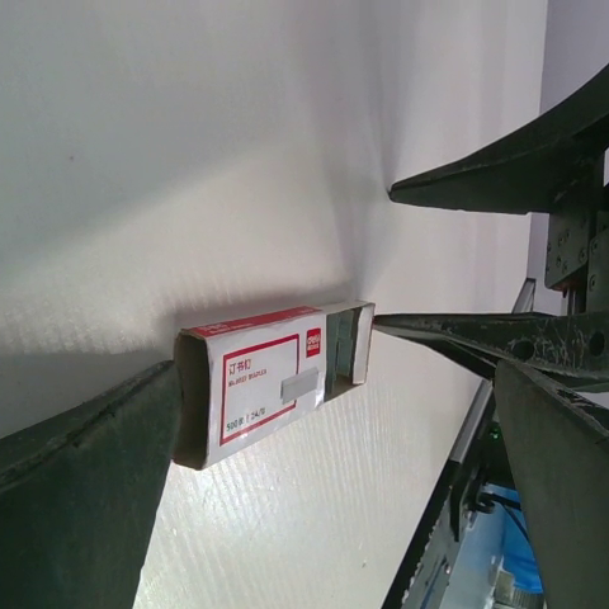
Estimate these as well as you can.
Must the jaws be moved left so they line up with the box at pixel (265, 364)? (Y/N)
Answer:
Y
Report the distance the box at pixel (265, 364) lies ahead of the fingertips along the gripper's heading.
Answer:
about 0.016 m
